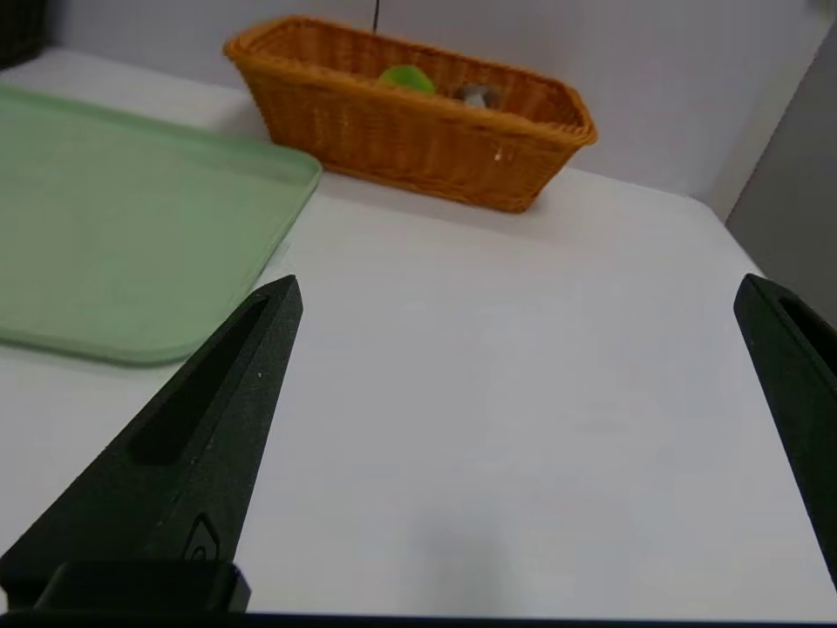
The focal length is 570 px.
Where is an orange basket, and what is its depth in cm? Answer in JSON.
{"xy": [420, 139], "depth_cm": 44.2}
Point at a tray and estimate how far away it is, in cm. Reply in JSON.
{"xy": [78, 227], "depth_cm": 33.5}
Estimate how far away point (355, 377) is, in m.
0.29
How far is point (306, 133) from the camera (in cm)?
45.2
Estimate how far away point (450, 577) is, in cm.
21.3
